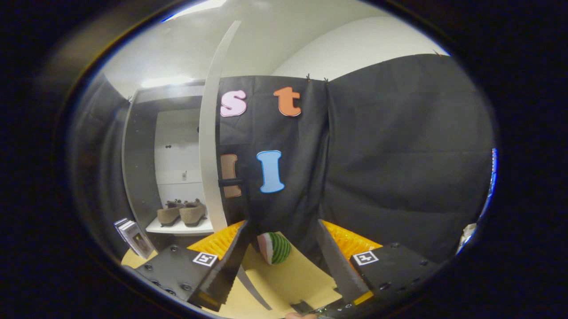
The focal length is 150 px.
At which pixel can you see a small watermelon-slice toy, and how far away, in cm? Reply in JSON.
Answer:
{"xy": [275, 248], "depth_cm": 61.3}

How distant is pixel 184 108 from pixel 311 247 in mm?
1479

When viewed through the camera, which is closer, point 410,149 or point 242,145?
point 410,149

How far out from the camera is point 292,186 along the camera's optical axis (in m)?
0.942

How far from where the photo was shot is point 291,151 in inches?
36.70

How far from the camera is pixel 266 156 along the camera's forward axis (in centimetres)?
89.7

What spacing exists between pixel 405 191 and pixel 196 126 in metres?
1.070

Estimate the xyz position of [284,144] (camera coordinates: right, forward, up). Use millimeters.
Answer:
(-20, 913, 154)

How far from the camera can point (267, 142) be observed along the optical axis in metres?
0.893

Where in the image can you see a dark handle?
(230,181)

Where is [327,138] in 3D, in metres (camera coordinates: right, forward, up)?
(0.265, 0.938, 0.204)

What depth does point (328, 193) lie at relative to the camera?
918 mm

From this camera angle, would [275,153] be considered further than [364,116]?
Yes

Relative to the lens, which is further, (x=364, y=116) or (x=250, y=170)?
(x=250, y=170)

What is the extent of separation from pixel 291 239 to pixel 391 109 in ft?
3.851

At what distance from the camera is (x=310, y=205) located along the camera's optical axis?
0.989 meters

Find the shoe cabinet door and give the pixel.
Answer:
(213, 133)

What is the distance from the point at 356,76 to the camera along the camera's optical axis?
65.2cm

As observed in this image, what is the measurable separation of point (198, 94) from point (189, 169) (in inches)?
16.08

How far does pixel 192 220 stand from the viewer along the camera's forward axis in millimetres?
406
